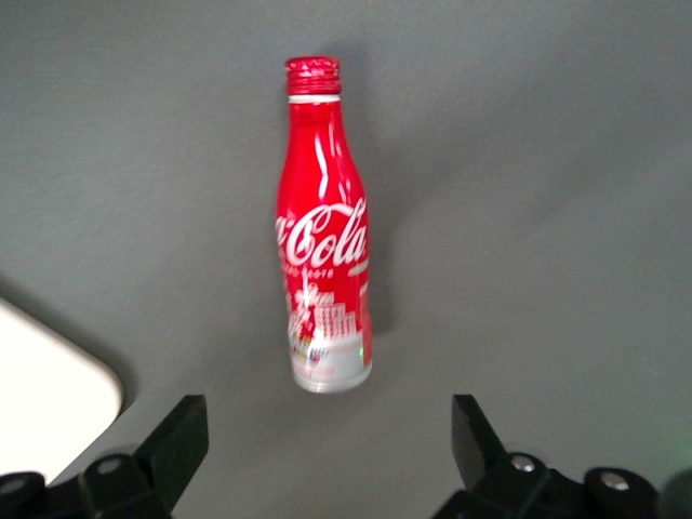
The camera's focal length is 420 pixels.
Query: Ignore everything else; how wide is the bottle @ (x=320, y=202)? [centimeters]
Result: 4.4 cm
